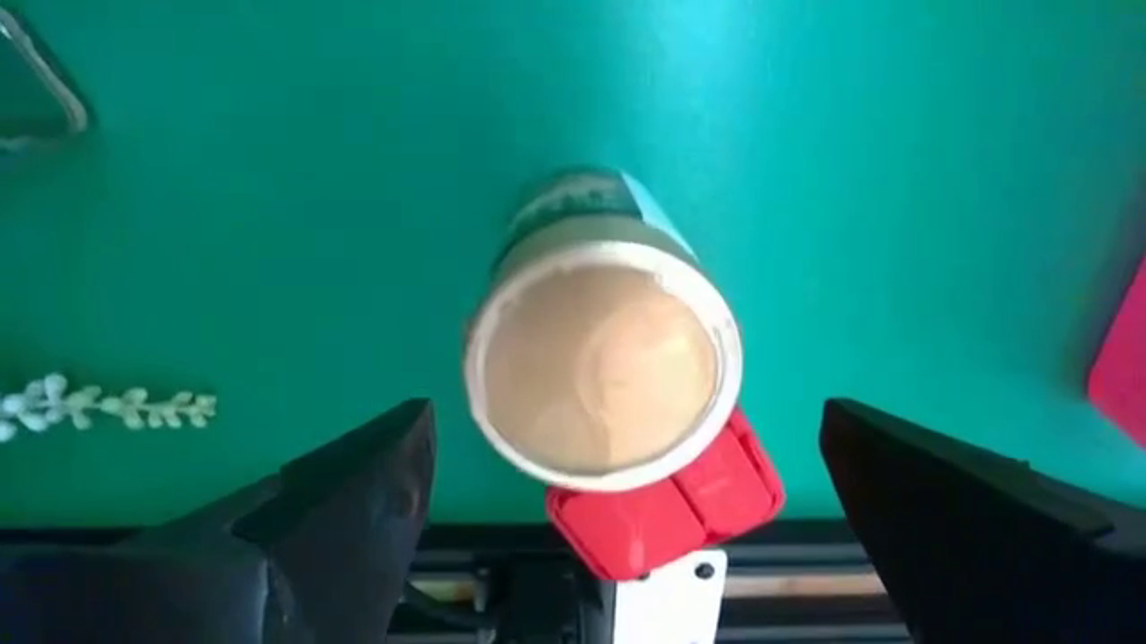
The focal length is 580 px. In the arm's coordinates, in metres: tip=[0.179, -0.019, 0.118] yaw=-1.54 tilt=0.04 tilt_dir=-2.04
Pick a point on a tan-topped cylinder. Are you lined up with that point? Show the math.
Tan-topped cylinder: at (600, 374)
Going straight down, the gripper lands at: (631, 387)
Gap right in the picture ≈ -0.006 m
Gap up in the picture ≈ 0.003 m
Picture right, in the arm's axes = (cos(yaw), sin(yaw)) = (cos(-1.54), sin(-1.54)) = (0.031, -1.000)
Picture up, in the arm's axes = (-sin(yaw), cos(yaw)) = (1.000, 0.031)
Move = gap right * picture right + gap up * picture up = -0.006 * (0.031, -1.000) + 0.003 * (1.000, 0.031) = (0.003, 0.006) m
Goal = tip + move = (0.179, -0.019) + (0.003, 0.006) = (0.182, -0.013) m
Length of the move = sqrt(0.003^2 + 0.006^2) = 0.007 m
Lined up (within 0.02 m)? 0.007 < 0.02, so yes
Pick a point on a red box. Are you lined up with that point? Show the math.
Red box: at (667, 505)
Going straight down, the gripper lands at: (631, 387)
Gap right in the picture ≈ 0.016 m
Gap up in the picture ≈ -0.059 m
Picture right, in the arm's axes = (cos(yaw), sin(yaw)) = (cos(-1.54), sin(-1.54)) = (0.031, -1.000)
Picture up, in the arm's axes = (-sin(yaw), cos(yaw)) = (1.000, 0.031)
Move = gap right * picture right + gap up * picture up = 0.016 * (0.031, -1.000) + (-0.059) * (1.000, 0.031) = (-0.059, -0.018) m
Goal = tip + move = (0.179, -0.019) + (-0.059, -0.018) = (0.120, -0.037) m
Length of the move = sqrt((-0.059)^2 + (-0.018)^2) = 0.062 m
Lined up (within 0.02 m)? 0.062 >= 0.02, so no
